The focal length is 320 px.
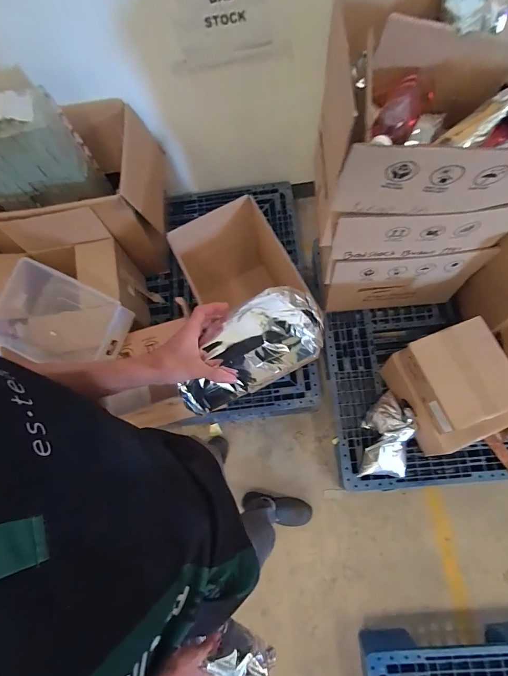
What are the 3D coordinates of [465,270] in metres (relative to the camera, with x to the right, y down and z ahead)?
(0.728, -0.210, 1.078)

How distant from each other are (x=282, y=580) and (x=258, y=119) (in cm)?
193.7

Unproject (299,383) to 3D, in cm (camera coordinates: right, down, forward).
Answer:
(19.6, 20.8, 127.6)

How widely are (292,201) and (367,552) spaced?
1614 mm

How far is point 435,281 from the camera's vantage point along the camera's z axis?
113.3 cm

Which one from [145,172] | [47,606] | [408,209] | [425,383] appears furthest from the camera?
[145,172]

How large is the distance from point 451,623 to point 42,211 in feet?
6.767

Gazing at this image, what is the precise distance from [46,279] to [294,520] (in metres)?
1.259

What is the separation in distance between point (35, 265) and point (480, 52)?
1313 mm

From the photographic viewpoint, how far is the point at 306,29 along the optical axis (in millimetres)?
1264

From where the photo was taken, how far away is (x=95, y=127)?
4.607ft

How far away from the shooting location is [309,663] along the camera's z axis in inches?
38.98

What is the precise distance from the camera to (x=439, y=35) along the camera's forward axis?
2.261 feet

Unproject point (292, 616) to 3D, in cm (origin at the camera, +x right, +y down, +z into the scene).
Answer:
(15.2, 107.2, 105.1)

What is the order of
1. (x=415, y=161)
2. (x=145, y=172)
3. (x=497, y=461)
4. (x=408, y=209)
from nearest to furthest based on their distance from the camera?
(x=415, y=161), (x=408, y=209), (x=497, y=461), (x=145, y=172)

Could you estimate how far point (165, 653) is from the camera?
0.923 feet

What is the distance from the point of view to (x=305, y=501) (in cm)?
119.9

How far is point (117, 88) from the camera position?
4.689 ft

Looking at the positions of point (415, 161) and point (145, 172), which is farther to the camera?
point (145, 172)

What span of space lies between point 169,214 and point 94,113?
455 millimetres

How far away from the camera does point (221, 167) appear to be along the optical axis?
5.818 feet

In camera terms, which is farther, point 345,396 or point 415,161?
point 345,396
